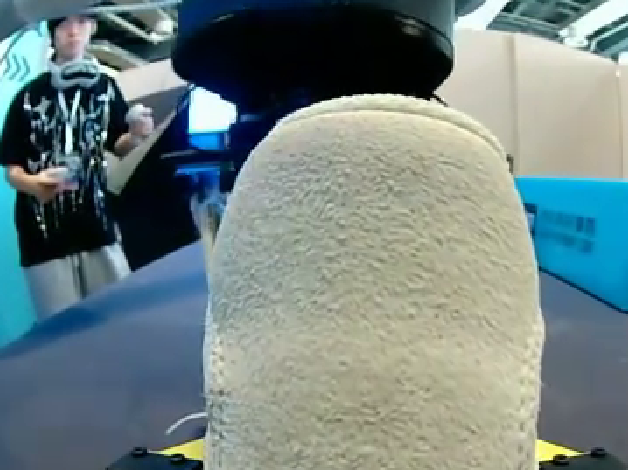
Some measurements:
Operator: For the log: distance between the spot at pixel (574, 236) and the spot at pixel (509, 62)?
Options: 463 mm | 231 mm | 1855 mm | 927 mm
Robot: 1855 mm
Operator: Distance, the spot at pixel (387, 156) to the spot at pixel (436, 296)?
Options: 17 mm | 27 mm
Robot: 27 mm
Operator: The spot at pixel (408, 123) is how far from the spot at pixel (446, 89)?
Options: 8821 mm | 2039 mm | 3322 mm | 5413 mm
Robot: 2039 mm
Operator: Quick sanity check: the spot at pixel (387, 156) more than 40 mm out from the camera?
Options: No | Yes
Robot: Yes
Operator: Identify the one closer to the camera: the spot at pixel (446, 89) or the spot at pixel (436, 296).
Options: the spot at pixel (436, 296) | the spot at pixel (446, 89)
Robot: the spot at pixel (436, 296)
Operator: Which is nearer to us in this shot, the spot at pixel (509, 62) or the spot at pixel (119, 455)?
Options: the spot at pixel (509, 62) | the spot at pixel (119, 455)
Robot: the spot at pixel (119, 455)
